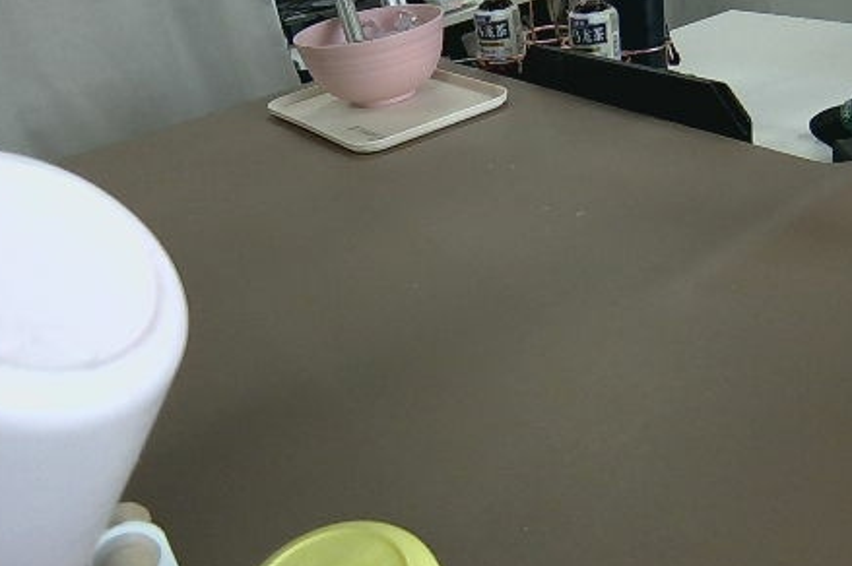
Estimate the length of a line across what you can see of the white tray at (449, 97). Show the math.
Real size ≈ 27.4 cm
Opposite edges: (293, 123), (506, 100)
Size in the image = sqrt((506 - 293)^2 + (123 - 100)^2) = 214 px
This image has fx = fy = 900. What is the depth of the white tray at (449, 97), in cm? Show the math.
Distance = focal length * real size / size in the image = 900 * 27.4 / 214 = 115.2 cm
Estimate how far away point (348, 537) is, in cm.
24.2
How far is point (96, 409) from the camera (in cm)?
18.7
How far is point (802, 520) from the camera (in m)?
0.437
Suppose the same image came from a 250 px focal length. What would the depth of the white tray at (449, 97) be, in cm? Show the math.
Distance = focal length * real size / size in the image = 250 * 27.4 / 214 = 32.0 cm
